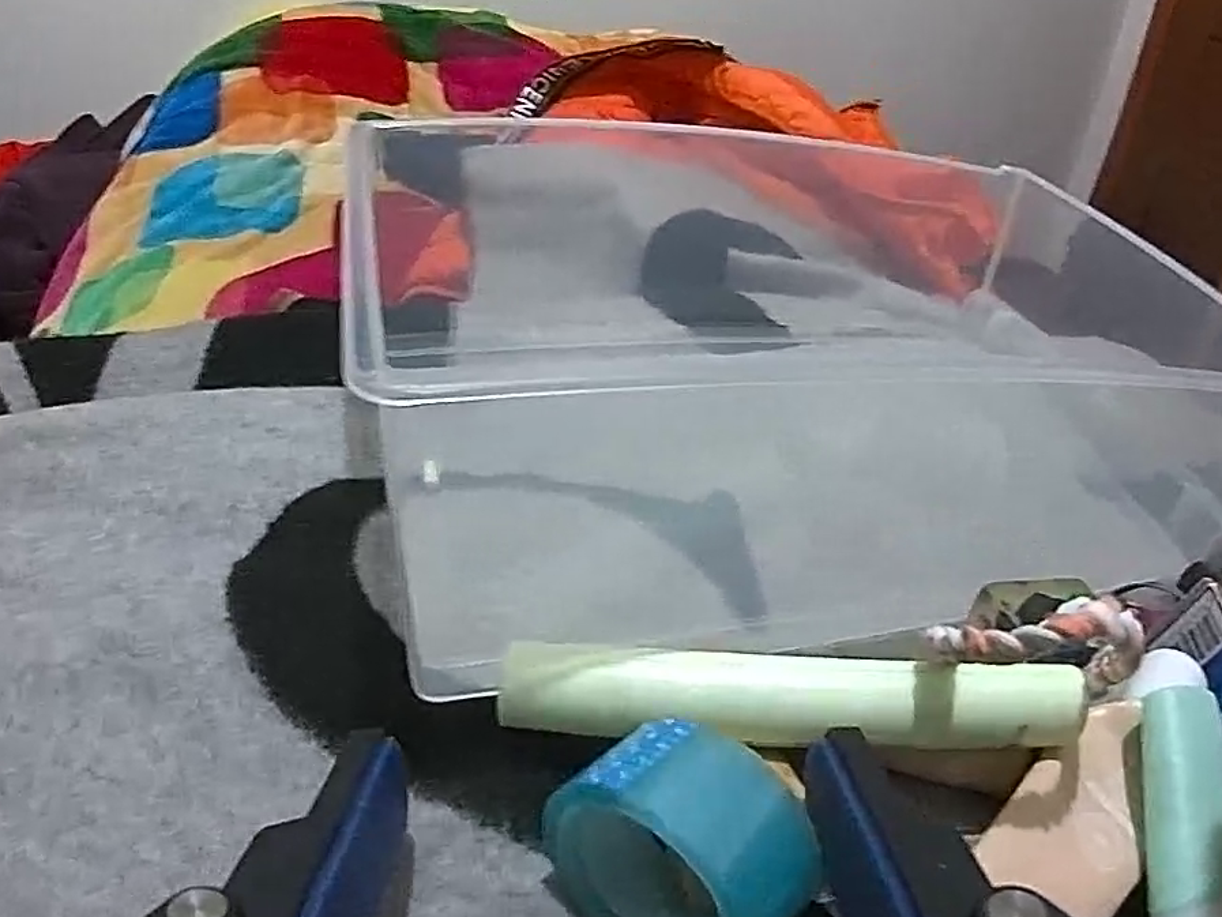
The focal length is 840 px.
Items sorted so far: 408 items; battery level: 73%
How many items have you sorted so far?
I have sorted 408 items so far.

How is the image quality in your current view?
Indoor lighting, slightly soft and grainy.

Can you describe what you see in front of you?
A clear plastic bin sits on a grey and black patterned surface, with a roll of tape, a pale green cylinder, a twisted rope and other items in front of it, and a colourful blanket and an orange garment behind.

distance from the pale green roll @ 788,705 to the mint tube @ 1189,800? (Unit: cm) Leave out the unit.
8.2

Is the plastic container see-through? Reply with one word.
Yes

